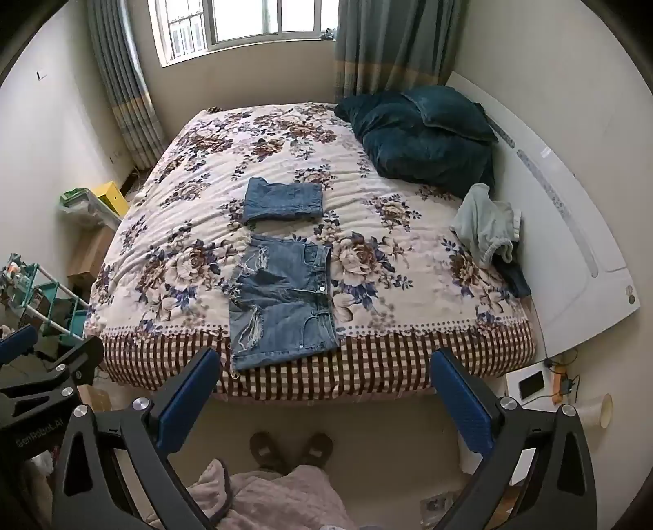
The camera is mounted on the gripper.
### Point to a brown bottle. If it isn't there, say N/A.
N/A

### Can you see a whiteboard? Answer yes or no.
no

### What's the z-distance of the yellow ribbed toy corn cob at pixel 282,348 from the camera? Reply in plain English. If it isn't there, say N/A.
N/A

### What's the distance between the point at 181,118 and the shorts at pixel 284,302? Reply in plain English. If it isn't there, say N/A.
It comes to 2095 mm.

